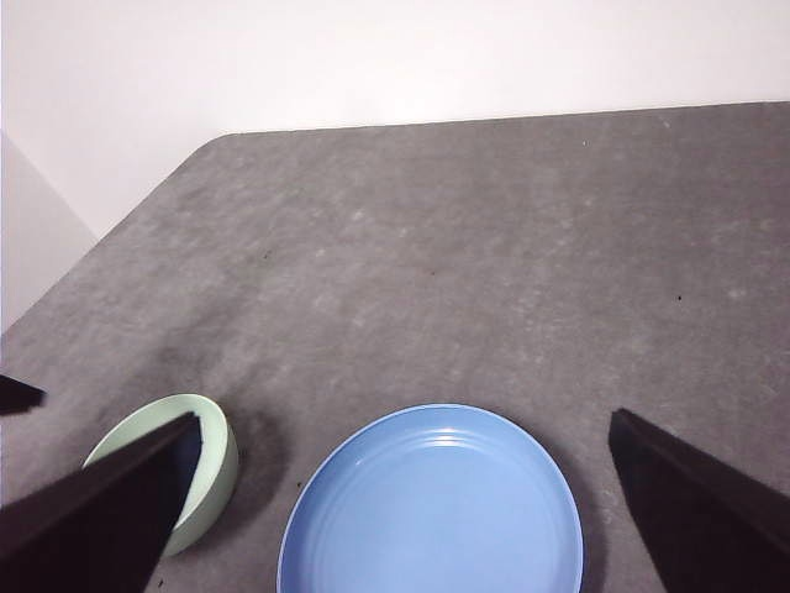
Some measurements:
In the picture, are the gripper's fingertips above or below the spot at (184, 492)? In the picture, the gripper's fingertips are above the spot at (184, 492).
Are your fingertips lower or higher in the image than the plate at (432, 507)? In the image, the fingertips appear higher than the plate at (432, 507).
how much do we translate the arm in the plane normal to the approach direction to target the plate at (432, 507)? Correction is 0.019 m right and 0.209 m down.
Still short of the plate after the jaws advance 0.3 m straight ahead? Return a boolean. False
